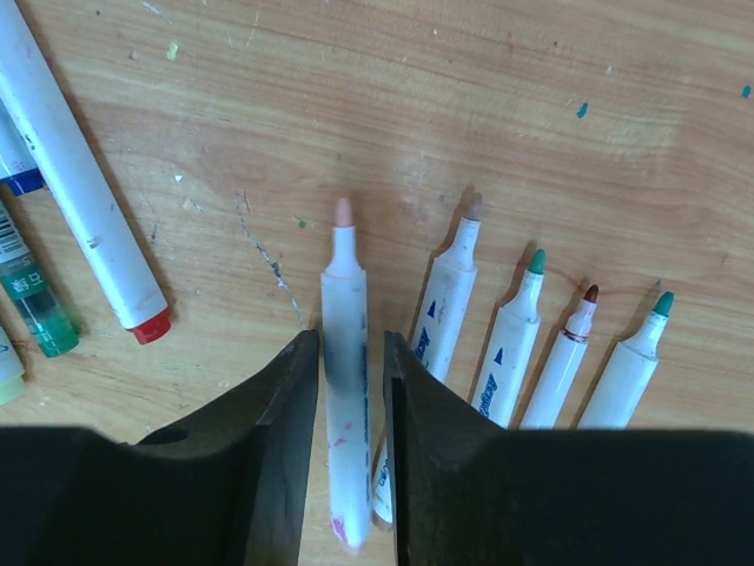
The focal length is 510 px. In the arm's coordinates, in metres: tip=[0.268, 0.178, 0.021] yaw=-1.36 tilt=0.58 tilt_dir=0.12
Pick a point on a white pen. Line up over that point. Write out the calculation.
White pen: at (568, 350)
Spot straight below the gripper: (350, 346)
Error right in the image ≈ 0.065 m
Error up in the image ≈ -0.002 m
Image right, in the arm's axes = (cos(yaw), sin(yaw)) = (cos(-1.36), sin(-1.36)) = (0.209, -0.978)
Image up, in the arm's axes = (-sin(yaw), cos(yaw)) = (0.978, 0.209)
Move = error right · image right + error up · image up = 0.065 · (0.209, -0.978) + (-0.002) · (0.978, 0.209) = (0.012, -0.064) m
Target = tip + move = (0.268, 0.178) + (0.012, -0.064) = (0.280, 0.114) m
Length of the move = √(0.012² + (-0.064)²) = 0.065 m
Lined up to begin with (within 0.02 m)? 0.065 ≥ 0.02, so no
